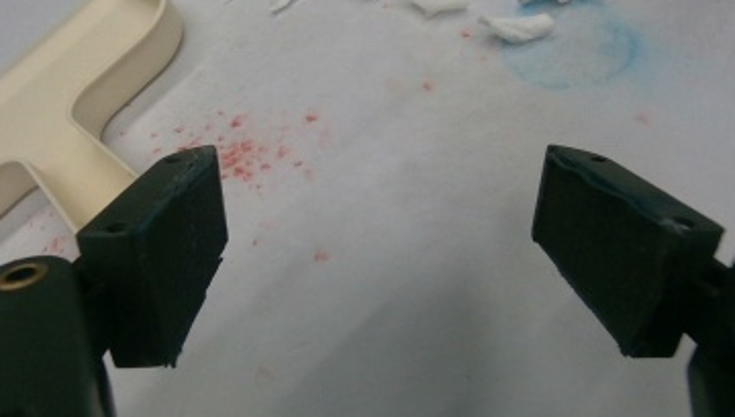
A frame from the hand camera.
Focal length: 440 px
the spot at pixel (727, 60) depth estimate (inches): 5.6
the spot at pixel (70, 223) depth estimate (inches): 5.5
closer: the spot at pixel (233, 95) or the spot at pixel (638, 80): spot at pixel (638, 80)
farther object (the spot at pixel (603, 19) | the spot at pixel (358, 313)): spot at pixel (603, 19)
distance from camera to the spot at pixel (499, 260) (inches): 5.1
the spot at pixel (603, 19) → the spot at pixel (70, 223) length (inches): 7.8
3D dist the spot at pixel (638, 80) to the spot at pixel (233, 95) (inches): 6.0
